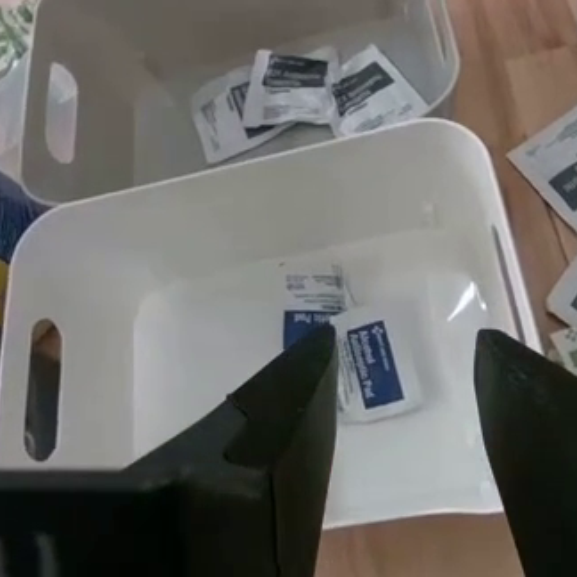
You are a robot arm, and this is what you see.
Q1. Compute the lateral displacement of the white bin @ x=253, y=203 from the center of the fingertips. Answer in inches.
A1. 2.3in left

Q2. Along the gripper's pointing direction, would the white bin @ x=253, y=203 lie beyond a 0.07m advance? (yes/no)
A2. yes

